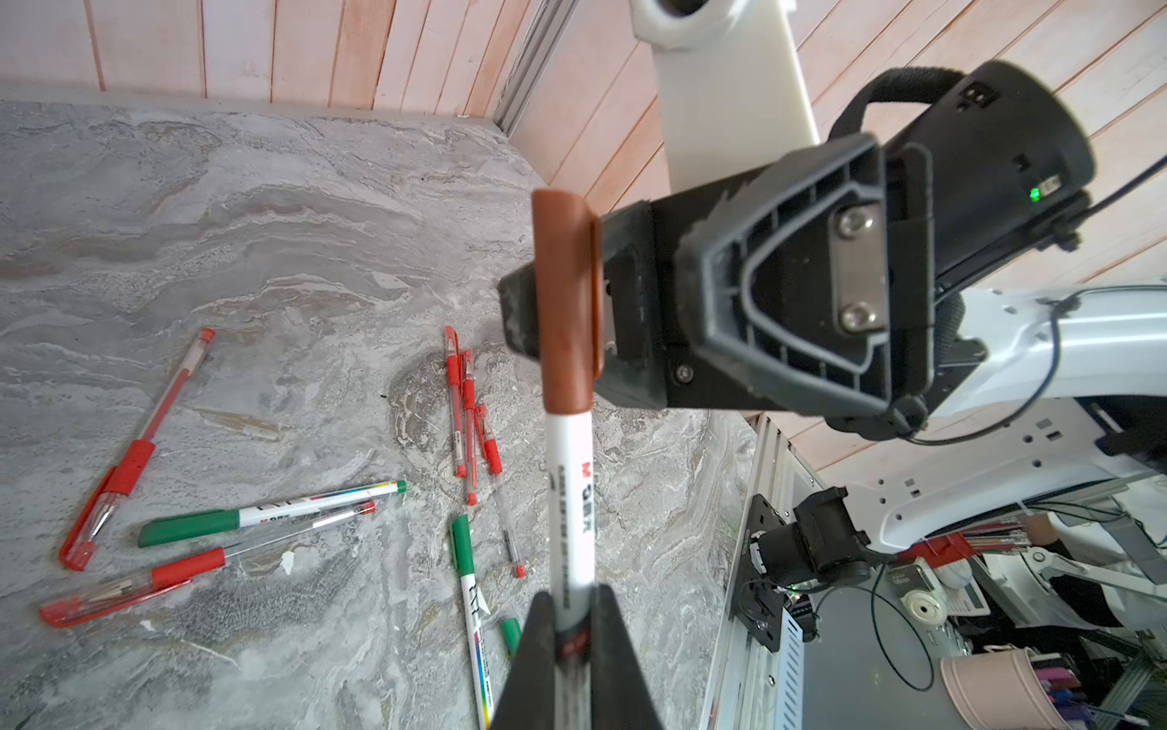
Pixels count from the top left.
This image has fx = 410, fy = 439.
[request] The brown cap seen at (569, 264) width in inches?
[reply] Close to 0.5 in.
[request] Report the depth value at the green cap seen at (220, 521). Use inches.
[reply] 9.4 in from the camera.
